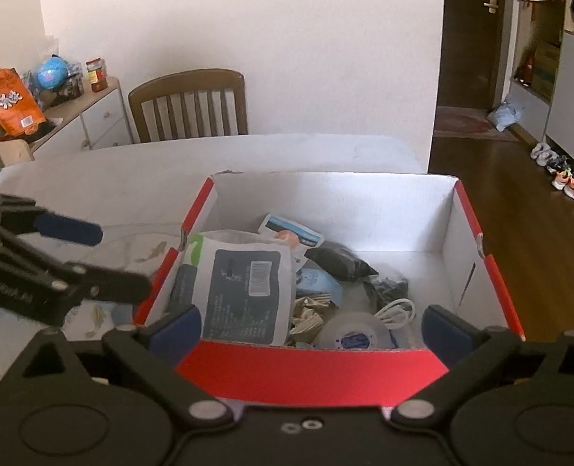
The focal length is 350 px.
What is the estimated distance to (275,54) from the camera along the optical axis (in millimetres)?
1118

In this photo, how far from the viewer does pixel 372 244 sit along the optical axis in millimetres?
396

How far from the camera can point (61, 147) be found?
2.930 ft

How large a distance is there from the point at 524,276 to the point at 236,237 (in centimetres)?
137.2

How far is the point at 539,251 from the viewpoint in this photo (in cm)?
130.5

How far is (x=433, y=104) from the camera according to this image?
118.5cm

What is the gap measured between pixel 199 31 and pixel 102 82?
424 mm

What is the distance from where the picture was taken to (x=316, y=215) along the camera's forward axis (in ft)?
1.25

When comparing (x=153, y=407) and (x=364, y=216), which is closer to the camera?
(x=153, y=407)

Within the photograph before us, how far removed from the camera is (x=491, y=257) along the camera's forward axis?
24.2cm

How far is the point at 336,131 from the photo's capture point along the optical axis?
1.29 meters

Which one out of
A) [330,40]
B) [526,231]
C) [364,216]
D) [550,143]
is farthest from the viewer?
[550,143]

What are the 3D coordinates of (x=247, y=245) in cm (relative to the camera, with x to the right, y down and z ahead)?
(-3.3, 1.0, 29.5)

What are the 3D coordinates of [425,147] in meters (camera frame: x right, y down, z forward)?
(0.548, -0.344, 1.306)

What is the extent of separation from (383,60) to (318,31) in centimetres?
25.1

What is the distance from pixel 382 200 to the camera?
1.178 ft

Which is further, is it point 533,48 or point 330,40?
point 533,48

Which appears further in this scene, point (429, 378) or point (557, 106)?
point (557, 106)

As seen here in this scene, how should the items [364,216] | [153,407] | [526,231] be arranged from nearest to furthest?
[153,407], [364,216], [526,231]

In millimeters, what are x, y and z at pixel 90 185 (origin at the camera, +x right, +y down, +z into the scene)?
(-381, -89, 605)

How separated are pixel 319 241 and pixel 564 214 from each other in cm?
182.6

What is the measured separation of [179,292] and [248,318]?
59mm

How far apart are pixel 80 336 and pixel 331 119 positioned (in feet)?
3.75
